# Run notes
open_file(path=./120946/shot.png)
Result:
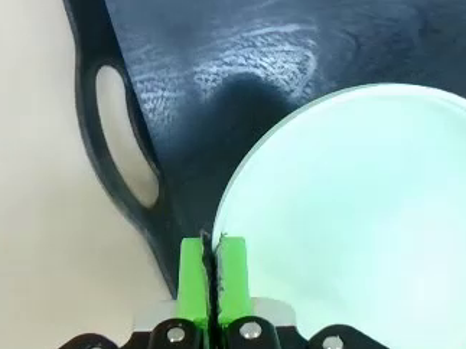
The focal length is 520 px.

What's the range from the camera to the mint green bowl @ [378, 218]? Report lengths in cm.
17.7
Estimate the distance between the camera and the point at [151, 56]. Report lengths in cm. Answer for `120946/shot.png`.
29.7
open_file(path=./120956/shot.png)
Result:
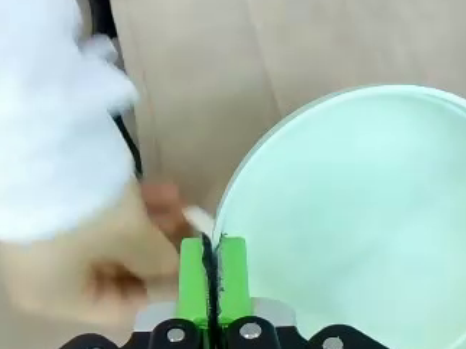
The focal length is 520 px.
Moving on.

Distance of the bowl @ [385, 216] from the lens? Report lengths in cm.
17.4
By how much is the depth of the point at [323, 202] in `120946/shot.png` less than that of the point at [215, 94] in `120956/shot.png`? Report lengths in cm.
17.7
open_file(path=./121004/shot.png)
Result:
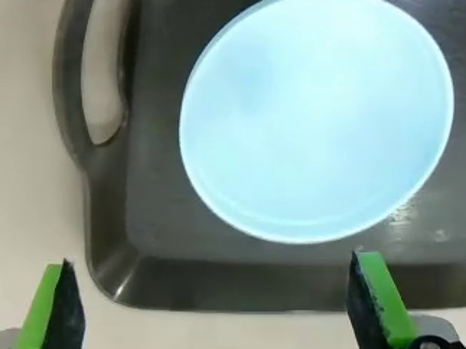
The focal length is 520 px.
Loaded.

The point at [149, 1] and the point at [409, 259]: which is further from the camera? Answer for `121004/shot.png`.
point at [409, 259]
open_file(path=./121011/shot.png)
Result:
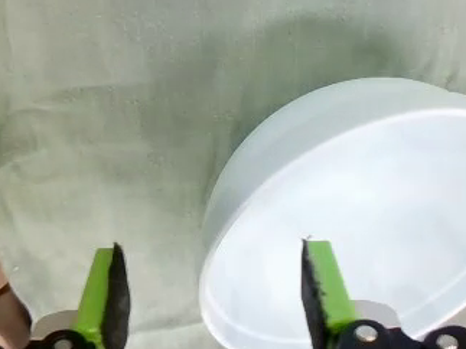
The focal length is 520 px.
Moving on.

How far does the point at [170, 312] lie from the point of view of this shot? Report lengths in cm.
23.7
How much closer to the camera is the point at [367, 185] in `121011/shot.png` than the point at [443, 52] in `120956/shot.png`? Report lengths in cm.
19.0
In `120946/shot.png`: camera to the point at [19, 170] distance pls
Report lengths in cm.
30.6
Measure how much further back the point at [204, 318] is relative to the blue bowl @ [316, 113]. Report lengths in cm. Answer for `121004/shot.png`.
9.7
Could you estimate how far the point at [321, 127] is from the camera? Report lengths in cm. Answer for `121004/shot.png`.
25.1
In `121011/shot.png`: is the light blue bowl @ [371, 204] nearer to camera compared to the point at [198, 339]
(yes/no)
Yes
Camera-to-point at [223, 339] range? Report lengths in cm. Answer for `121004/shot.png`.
36.1
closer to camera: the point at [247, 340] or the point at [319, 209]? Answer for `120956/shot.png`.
point at [247, 340]
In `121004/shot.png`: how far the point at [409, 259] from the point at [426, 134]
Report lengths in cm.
13.4
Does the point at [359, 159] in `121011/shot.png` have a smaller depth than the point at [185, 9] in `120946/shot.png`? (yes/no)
Yes
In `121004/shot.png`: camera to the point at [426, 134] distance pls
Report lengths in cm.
22.2
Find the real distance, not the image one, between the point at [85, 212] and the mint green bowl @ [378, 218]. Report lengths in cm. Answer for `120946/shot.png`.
19.9
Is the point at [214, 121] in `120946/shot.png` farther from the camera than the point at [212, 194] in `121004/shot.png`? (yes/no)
Yes
